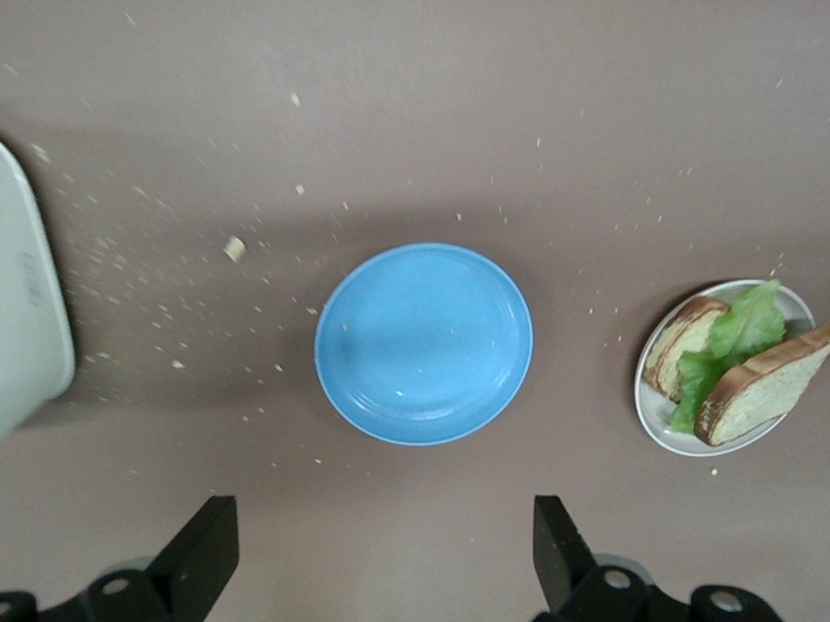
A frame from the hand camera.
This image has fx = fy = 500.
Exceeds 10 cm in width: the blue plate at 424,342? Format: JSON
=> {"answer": true}
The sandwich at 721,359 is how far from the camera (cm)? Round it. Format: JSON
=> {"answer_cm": 47}
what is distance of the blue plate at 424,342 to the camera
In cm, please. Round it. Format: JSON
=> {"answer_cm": 47}
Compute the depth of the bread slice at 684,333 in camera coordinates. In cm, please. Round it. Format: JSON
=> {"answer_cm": 46}
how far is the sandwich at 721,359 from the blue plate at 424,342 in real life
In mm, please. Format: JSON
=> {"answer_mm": 281}
